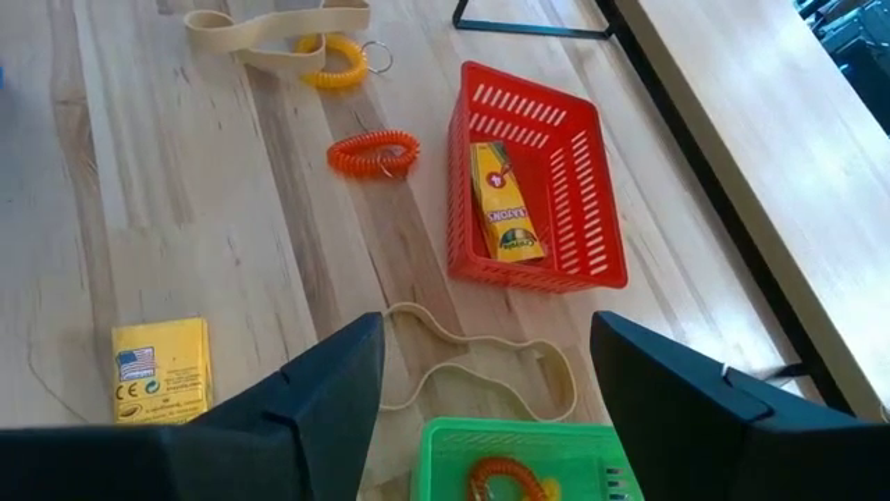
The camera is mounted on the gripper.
| Euclidean distance to the red basket from fingertips (centimeters) | 28 |
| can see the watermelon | No |
